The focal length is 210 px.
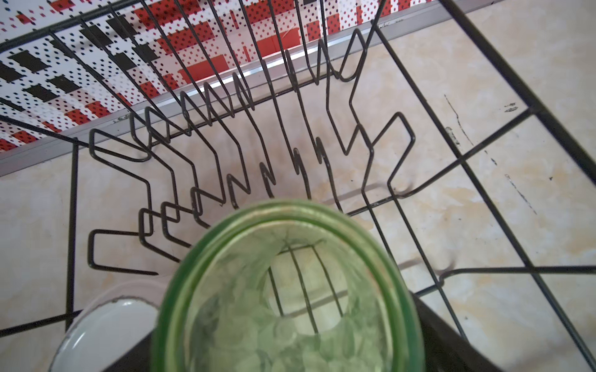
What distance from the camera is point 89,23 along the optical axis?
0.226m

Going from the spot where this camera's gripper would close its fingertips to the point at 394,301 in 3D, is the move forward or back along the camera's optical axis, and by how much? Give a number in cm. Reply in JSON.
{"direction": "back", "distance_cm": 3.8}

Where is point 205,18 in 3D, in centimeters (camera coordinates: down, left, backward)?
(-19.1, 12.0, -25.8)

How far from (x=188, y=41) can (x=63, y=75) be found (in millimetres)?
156

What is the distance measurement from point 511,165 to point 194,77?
410 mm

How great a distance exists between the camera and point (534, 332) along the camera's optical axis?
0.174 metres

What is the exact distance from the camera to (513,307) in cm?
18.0

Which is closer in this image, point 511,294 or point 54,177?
point 511,294

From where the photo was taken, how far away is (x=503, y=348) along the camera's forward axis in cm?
17.3

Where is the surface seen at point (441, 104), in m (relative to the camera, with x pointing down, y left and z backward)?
(-0.086, -0.162, -0.244)

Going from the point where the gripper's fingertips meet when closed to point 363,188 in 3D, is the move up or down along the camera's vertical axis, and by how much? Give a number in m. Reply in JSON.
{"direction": "up", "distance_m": 0.046}

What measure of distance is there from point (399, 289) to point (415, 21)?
1.195 feet

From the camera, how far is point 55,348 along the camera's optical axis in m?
0.205

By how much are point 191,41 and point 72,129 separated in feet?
0.730

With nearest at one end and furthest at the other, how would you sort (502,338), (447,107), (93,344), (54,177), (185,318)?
1. (185,318)
2. (93,344)
3. (502,338)
4. (447,107)
5. (54,177)

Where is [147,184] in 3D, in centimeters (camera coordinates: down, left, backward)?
(0.1, 18.3, -24.7)

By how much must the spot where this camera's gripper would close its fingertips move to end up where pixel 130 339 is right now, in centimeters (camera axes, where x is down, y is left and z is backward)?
(2.0, 8.3, -0.8)

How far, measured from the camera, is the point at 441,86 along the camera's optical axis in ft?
0.822

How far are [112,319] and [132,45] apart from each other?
0.293m

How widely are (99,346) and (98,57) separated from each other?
1.009 feet

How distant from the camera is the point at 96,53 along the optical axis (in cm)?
25.2

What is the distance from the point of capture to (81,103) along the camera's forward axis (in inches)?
11.65

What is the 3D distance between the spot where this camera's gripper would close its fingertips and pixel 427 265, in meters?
0.155

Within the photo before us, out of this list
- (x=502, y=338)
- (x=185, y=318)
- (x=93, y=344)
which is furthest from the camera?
(x=502, y=338)

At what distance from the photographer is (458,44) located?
267mm

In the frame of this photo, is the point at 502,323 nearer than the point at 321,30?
Yes
